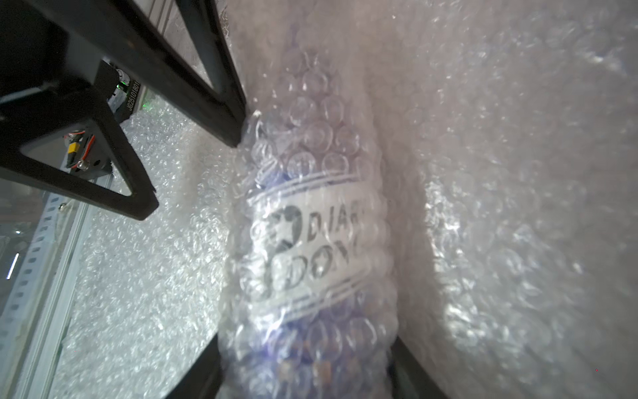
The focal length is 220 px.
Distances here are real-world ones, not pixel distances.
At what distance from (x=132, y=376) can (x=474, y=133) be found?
0.249 m

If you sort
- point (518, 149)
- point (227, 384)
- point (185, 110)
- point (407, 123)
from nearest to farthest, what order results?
1. point (227, 384)
2. point (185, 110)
3. point (518, 149)
4. point (407, 123)

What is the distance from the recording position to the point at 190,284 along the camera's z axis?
0.509ft

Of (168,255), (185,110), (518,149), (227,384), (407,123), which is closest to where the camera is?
(227,384)

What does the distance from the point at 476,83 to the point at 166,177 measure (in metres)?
0.236

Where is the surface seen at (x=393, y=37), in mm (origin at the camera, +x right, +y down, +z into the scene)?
(57, -98, 147)

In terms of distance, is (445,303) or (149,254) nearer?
(445,303)

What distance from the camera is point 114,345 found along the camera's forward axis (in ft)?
0.545

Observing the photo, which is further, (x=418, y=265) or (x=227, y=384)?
(x=418, y=265)

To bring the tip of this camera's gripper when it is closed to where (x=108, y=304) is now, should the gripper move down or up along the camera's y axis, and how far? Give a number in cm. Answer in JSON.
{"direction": "down", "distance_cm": 3.2}

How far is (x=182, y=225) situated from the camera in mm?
176

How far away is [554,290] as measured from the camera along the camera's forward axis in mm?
85

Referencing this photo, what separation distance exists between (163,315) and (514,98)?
240mm

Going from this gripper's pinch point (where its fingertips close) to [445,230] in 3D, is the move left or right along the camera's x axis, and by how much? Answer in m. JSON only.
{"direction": "right", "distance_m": 0.064}

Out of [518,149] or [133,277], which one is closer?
[518,149]

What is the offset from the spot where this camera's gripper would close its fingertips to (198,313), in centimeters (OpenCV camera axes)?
(-7.1, 2.0, 5.0)

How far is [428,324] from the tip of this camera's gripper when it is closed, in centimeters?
5.3

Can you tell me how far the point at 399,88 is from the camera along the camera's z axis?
0.441 feet

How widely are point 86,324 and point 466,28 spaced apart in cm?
34.1

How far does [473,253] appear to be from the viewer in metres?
0.097

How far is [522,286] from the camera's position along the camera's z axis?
88mm

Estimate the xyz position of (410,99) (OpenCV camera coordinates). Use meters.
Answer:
(0.061, -0.053, 0.130)

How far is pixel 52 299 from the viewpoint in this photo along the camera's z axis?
0.216 metres

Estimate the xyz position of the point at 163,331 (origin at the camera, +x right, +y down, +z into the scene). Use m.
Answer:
(-0.097, 0.085, 0.152)

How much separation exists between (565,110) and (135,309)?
28.0 centimetres

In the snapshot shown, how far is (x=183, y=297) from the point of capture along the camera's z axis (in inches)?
6.05
